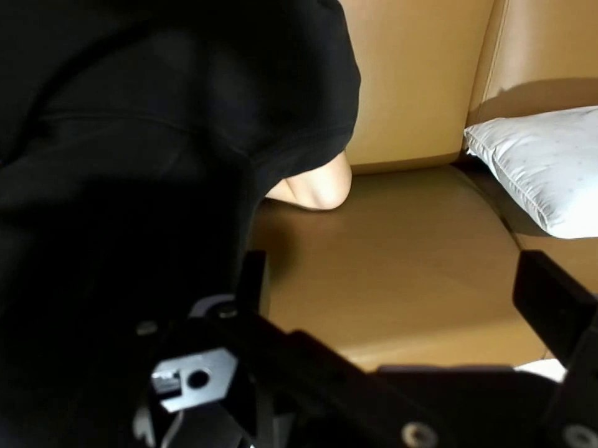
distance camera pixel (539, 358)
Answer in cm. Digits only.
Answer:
87.0
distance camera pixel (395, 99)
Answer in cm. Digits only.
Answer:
100.4
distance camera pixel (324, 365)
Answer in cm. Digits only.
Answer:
8.8
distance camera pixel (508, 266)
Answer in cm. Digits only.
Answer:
89.0
